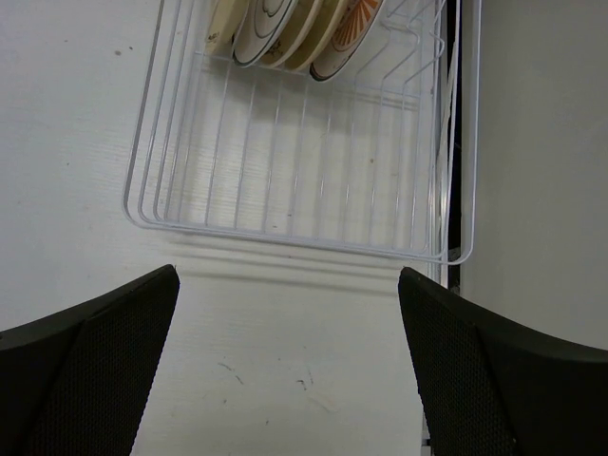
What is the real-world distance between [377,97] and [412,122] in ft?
0.18

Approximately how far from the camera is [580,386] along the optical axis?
5.2cm

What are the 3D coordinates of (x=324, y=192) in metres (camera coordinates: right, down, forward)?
(0.024, -0.049, 0.444)

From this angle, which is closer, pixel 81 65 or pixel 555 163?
pixel 555 163

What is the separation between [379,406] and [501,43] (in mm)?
459

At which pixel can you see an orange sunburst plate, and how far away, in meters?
(346, 23), 0.368 meters

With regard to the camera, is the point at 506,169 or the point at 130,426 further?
the point at 506,169

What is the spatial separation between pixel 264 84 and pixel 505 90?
0.29m

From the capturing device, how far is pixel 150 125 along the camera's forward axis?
41.9 centimetres

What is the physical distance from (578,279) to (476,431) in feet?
1.00

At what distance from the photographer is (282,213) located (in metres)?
0.43

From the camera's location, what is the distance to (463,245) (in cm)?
46.0

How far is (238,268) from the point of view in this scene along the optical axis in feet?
1.37

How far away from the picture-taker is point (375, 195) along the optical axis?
45.5cm

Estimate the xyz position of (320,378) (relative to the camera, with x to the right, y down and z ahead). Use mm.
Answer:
(18, 163, 417)

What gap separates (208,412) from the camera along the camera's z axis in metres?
0.39

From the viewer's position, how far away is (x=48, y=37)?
41.1 centimetres

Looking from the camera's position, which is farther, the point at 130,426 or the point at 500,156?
the point at 500,156
